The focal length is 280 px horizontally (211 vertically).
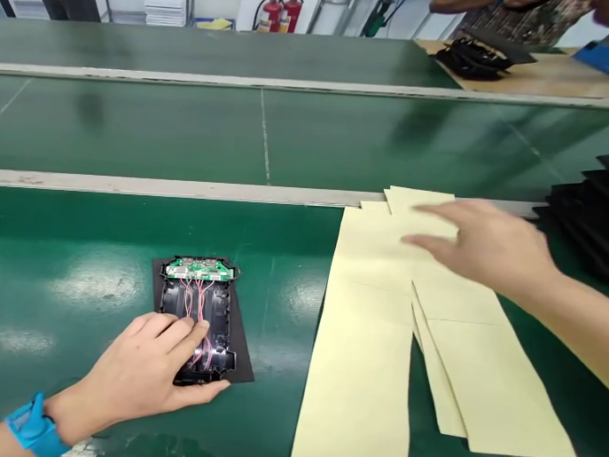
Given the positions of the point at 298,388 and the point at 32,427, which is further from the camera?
the point at 298,388

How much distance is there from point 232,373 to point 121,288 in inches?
6.85

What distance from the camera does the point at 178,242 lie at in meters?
0.347

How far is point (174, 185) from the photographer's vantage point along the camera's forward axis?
41.8cm

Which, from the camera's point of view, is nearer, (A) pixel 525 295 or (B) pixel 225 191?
(A) pixel 525 295

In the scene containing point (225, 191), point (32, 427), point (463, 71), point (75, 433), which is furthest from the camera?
point (463, 71)

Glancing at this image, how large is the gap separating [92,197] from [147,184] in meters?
0.094

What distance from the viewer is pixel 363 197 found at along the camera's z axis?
523 millimetres

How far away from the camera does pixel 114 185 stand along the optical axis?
0.376 meters

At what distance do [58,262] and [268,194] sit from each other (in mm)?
326

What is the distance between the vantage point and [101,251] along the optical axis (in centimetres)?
29.5

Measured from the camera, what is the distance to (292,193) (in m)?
0.478

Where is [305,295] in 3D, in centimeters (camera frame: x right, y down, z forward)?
(0.1, 10.7, 35.9)

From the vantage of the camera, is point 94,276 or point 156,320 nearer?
point 156,320

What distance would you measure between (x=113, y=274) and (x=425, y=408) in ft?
1.239

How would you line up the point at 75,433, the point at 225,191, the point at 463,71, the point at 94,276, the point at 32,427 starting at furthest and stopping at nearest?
the point at 463,71 > the point at 225,191 > the point at 94,276 > the point at 75,433 > the point at 32,427

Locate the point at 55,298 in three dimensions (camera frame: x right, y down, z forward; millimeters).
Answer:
(-269, 100, 236)

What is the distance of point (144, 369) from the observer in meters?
0.190

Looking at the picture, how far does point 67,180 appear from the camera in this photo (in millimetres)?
351

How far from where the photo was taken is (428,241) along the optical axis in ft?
1.211

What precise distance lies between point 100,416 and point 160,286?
166 mm

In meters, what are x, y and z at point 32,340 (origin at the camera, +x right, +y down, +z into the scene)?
(-0.271, 0.153, 0.201)

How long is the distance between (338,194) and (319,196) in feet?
0.111
